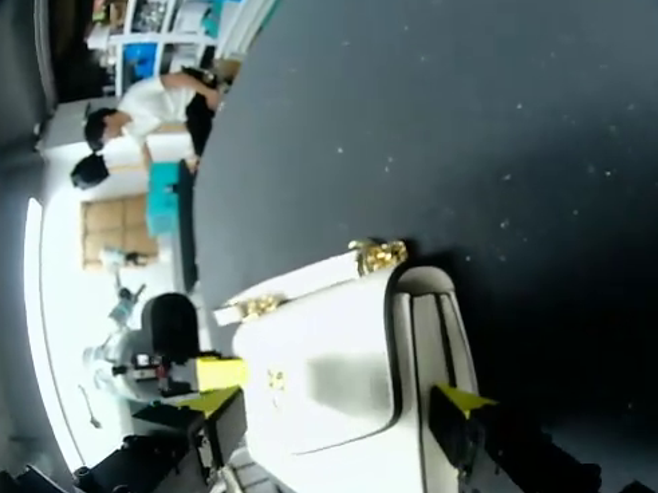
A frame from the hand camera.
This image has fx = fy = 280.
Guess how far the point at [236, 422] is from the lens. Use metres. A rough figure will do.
0.09 metres

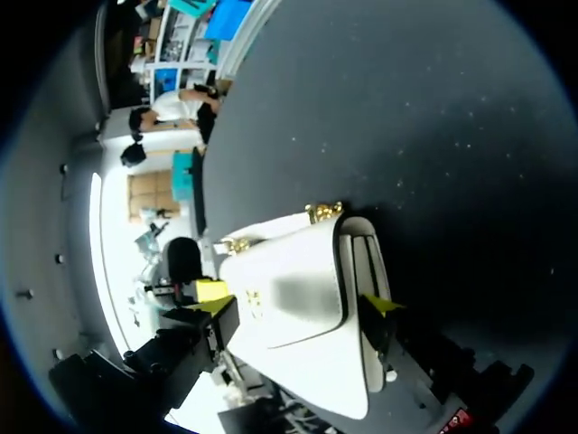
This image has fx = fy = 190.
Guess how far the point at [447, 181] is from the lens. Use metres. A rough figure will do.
0.07 metres

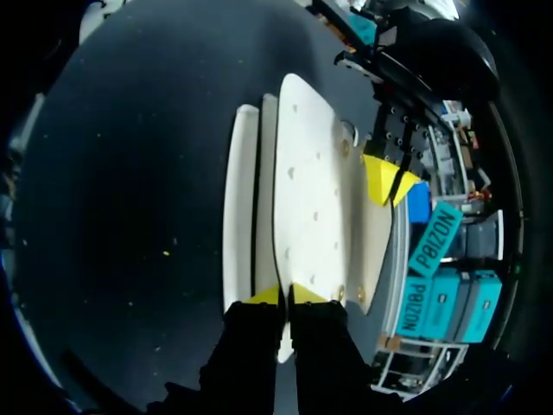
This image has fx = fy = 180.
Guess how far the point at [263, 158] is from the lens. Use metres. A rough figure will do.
0.15 metres

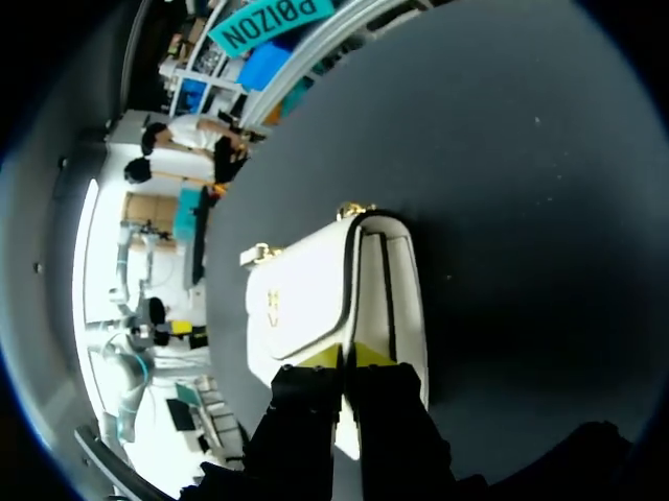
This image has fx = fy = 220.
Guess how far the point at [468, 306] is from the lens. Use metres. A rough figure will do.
0.12 metres

